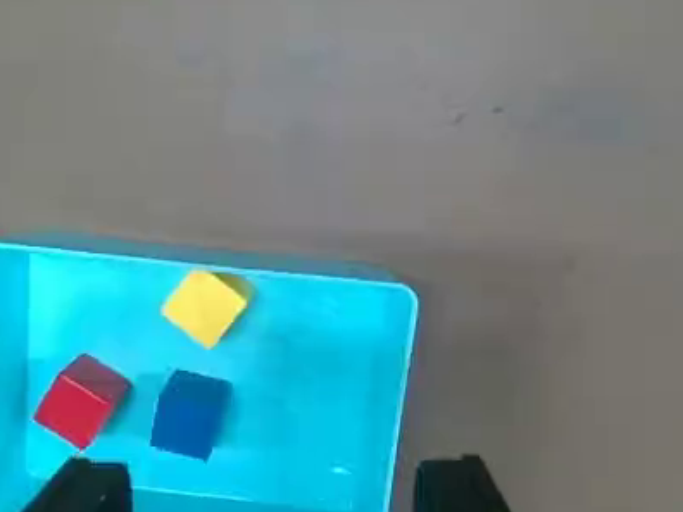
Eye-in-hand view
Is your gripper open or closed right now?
My gripper is open, with its two black fingers spread apart.
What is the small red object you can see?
It is a red block shaped like a cube.
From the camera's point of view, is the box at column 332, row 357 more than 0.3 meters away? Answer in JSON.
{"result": true}
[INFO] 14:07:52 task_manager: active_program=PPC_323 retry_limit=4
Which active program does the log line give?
The log line gives the active program as PPC_323.
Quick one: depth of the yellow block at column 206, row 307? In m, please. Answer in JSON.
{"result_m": 0.494}
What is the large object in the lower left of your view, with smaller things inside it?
A light blue plastic bin
